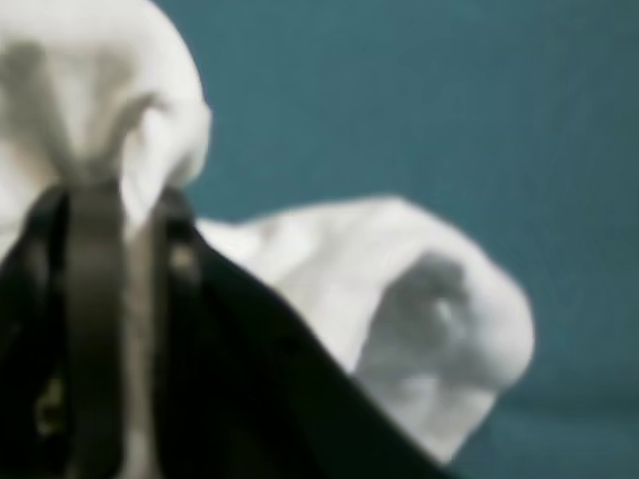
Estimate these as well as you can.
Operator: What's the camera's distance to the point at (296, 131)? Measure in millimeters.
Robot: ~182mm
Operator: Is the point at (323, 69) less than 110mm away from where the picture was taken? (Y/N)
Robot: N
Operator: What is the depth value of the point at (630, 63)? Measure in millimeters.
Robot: ~193mm
